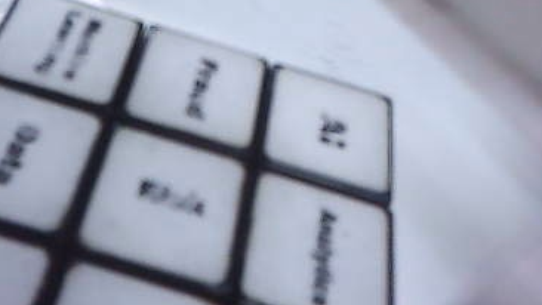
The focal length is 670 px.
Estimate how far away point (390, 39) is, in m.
0.389
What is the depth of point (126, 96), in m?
0.088
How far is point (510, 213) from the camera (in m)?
0.321
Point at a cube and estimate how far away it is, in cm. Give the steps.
Location: (142, 208)
Endpoints: (96, 185), (234, 226)
Size in pixels = sqrt((234 - 96)^2 + (226 - 185)^2) = 144 px
Real size: about 1.7 cm
Distance = focal length * real size / size in pixels = 670 * 1.7 / 144 = 7.9 cm
